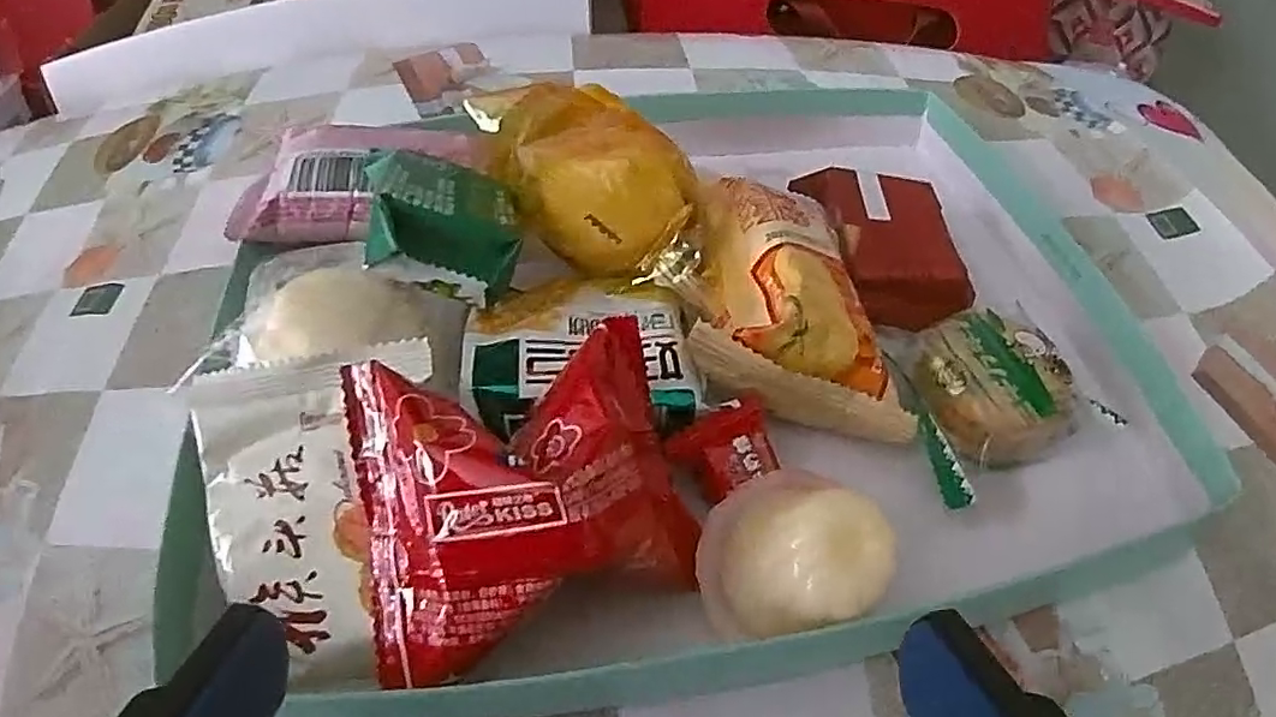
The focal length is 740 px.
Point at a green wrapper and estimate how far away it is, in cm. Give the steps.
Pixel: (443, 227)
Edges: (373, 202), (519, 252)
Size in the image = sqrt((519 - 373)^2 + (252 - 202)^2) = 154 px
Actual size ≈ 4.1 cm
Distance from the camera = focal length * actual size / size in the image = 740 * 4.1 / 154 = 19.7 cm
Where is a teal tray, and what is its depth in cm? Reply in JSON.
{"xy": [190, 596], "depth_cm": 16.6}
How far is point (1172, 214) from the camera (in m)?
0.27
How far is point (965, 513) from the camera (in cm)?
18.9
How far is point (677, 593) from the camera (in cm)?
18.0
